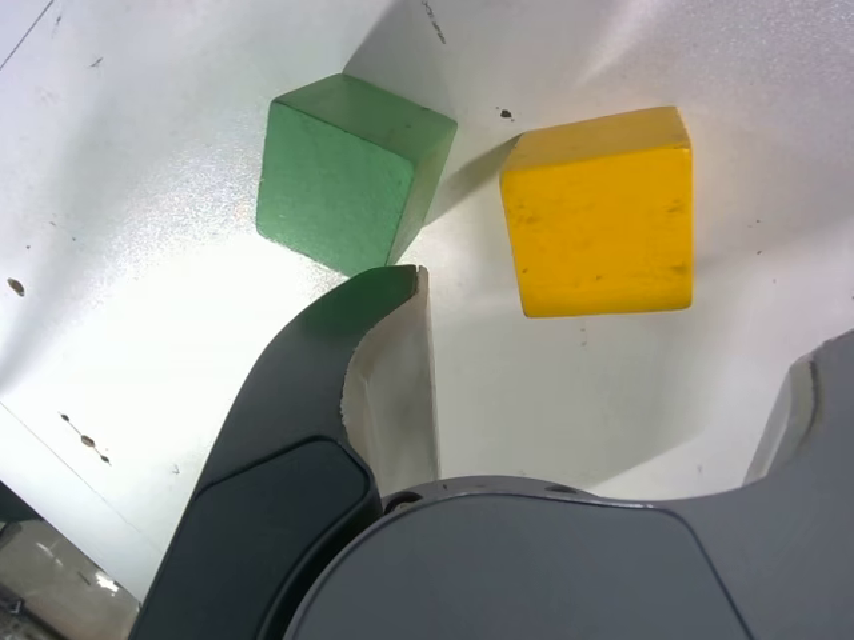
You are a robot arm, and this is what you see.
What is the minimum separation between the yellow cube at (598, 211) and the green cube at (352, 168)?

roughly 19mm

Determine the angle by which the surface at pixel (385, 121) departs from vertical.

roughly 1 degree

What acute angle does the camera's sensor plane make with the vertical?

roughly 52 degrees

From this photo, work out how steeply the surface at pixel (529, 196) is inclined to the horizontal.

roughly 2 degrees

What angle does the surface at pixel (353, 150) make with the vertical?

roughly 86 degrees

